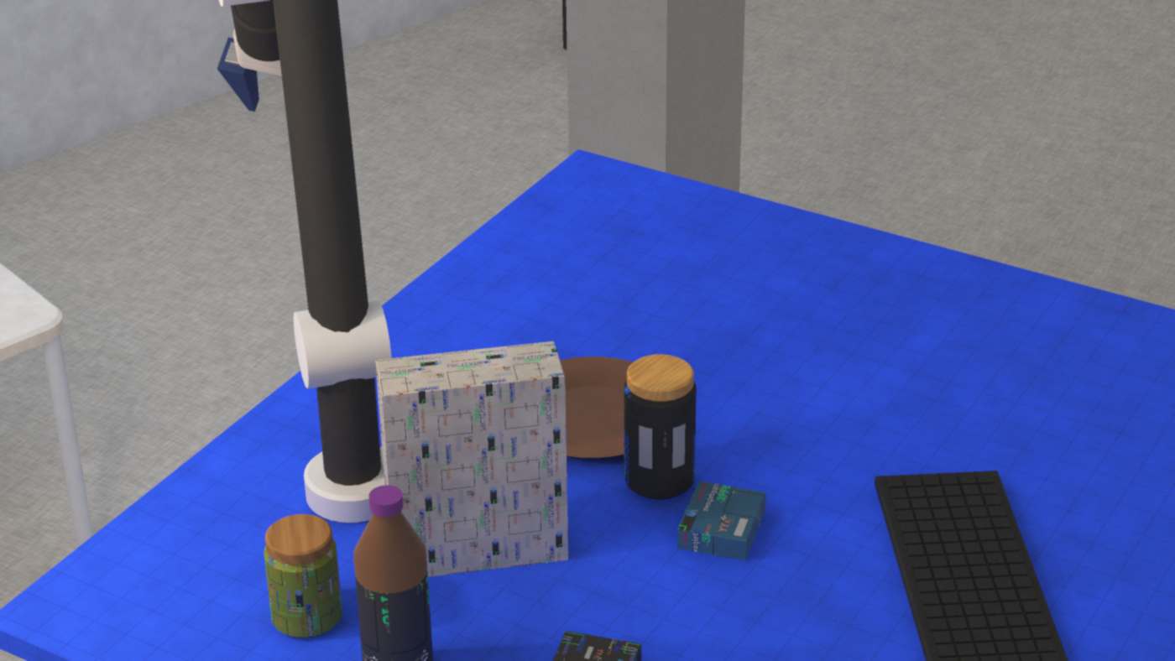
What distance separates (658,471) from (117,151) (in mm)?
2731

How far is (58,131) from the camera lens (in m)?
4.708

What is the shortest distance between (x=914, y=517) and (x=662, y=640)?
0.312 m

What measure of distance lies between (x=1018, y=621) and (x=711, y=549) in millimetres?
314

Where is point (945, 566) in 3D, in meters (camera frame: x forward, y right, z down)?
(2.179, 0.353, 0.233)

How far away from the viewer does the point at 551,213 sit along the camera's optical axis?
2816mm

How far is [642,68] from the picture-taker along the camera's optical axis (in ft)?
11.410

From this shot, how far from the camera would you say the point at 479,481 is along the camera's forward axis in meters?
2.146

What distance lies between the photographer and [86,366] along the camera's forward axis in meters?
4.022

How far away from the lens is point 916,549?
7.217 feet

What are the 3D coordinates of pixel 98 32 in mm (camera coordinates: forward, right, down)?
(4674, -1036, -632)

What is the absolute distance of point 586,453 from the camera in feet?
7.706

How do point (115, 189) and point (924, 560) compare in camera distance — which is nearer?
point (924, 560)

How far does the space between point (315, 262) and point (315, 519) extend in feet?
0.821

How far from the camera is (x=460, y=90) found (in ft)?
16.268

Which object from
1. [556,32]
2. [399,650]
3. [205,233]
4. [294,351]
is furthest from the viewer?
[556,32]

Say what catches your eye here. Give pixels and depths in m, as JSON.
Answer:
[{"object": "jar", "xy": [302, 575], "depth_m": 2.074}]

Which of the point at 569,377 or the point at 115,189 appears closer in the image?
the point at 569,377
